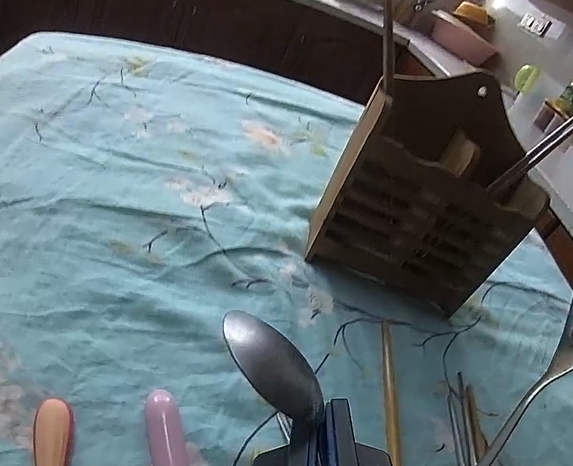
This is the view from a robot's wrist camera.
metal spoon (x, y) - (x=271, y=365)
